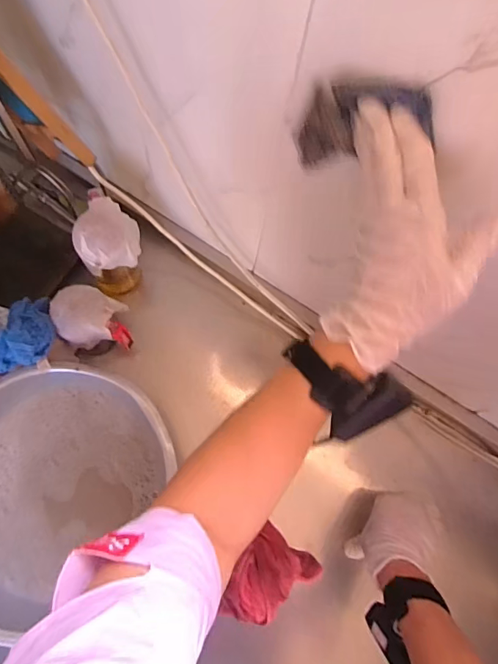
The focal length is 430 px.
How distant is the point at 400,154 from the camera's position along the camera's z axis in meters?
0.316

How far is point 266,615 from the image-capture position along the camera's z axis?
2.033ft

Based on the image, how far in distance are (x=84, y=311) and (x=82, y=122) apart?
314 mm

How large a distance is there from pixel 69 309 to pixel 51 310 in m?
0.041

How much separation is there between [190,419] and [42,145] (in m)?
0.517

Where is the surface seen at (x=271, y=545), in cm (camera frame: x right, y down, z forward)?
(2.6, 27.9, 63.1)

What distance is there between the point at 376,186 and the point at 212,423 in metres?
0.554

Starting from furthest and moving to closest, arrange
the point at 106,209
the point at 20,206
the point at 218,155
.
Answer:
the point at 20,206, the point at 106,209, the point at 218,155

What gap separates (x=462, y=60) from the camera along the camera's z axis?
25.9 centimetres

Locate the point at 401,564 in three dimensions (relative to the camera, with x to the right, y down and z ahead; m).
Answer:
(0.172, 0.262, 0.560)

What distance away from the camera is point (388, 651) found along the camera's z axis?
21.51 inches

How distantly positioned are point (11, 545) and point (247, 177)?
0.596m

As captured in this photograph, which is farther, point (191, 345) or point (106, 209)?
point (191, 345)

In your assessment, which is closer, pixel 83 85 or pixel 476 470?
pixel 83 85

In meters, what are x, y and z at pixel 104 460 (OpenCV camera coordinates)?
(-0.215, 0.186, 0.653)

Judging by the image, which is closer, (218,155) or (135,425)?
(218,155)

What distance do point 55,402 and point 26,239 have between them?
1.030ft

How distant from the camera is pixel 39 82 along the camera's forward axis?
59.8 cm

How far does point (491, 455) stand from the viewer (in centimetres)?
73.5

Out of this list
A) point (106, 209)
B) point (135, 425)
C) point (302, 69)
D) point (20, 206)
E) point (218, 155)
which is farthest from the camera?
point (20, 206)

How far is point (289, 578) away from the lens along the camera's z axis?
63.1 cm

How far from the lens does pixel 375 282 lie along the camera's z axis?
0.341m

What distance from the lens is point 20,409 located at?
0.630 m
